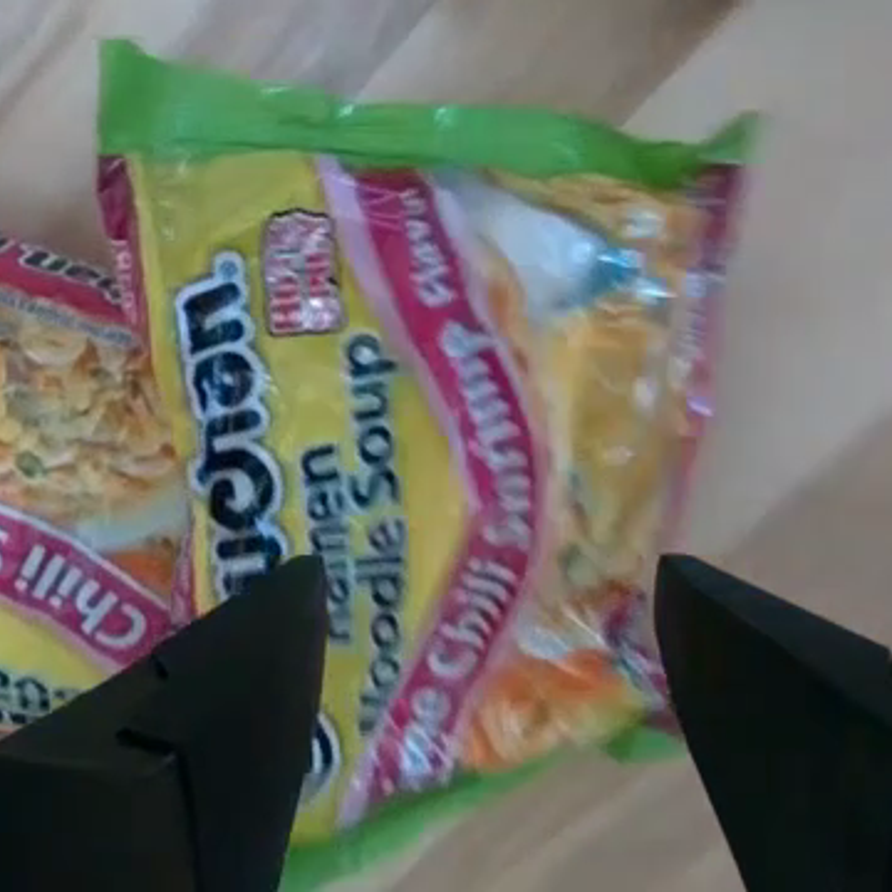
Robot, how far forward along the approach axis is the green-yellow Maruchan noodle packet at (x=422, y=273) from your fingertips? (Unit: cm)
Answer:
~3.9 centimetres
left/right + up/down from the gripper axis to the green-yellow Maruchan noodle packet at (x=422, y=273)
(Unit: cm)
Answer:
left by 0.9 centimetres / up by 3.8 centimetres
